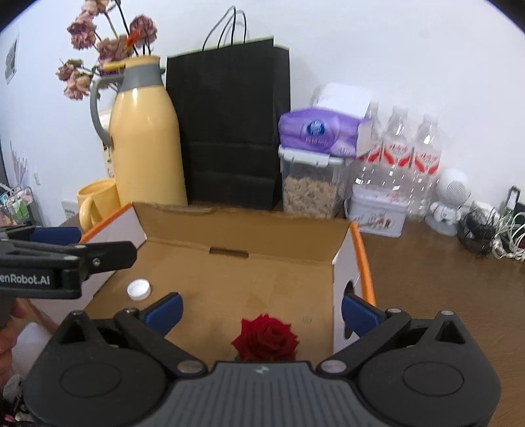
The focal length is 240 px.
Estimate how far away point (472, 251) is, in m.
0.347
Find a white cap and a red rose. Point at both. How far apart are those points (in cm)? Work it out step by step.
White cap: pixel (139, 289), depth ≈ 26.6 cm
Red rose: pixel (265, 338), depth ≈ 18.9 cm
Offset across the image ≈ 15.3 cm
Depth offset = 26.6 - 18.9 = 7.7 cm
Distance = √(offset across the image² + depth offset²) = √(15.3² + 7.7²) = 17.1 cm
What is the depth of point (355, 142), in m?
0.322
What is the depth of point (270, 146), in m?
0.410
